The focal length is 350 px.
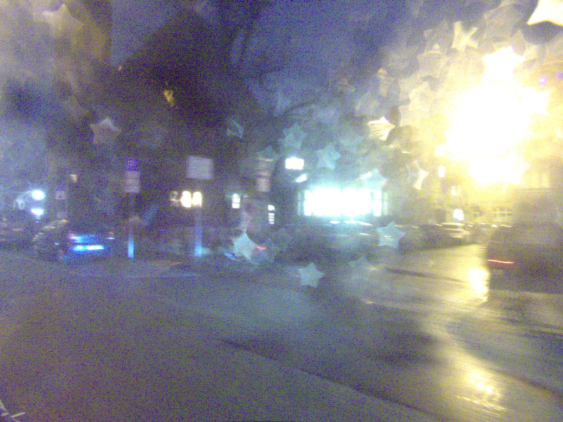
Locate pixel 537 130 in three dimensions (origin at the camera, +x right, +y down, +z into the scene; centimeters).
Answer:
(3005, -918, 4250)

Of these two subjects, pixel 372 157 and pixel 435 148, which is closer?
pixel 372 157

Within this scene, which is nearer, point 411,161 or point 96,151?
point 96,151

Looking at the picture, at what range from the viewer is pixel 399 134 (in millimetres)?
49345

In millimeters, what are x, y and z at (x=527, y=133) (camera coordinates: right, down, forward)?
(30534, -9383, 44788)

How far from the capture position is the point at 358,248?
43.7 ft

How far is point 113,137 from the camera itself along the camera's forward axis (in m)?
28.7

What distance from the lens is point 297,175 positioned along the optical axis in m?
38.9

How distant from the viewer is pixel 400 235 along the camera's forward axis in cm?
1712

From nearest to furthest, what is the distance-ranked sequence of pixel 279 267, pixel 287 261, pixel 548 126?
pixel 279 267 < pixel 287 261 < pixel 548 126

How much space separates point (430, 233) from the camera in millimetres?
21511

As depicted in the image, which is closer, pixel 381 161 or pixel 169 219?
pixel 169 219

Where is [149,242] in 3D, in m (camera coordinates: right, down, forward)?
(-5.49, 1.27, 14.40)

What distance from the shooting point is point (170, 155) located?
30864 millimetres

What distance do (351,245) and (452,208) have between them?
2045 inches

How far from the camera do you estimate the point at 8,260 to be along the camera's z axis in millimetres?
12257

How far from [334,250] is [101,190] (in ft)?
74.1

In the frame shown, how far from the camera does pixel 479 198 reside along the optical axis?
53421 millimetres

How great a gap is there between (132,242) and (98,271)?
5.79 meters

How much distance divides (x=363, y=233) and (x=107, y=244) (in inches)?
360

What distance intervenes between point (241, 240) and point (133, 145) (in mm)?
21853

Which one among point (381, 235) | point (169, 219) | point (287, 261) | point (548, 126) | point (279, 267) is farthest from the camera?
point (548, 126)

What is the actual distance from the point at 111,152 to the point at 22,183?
90.3ft
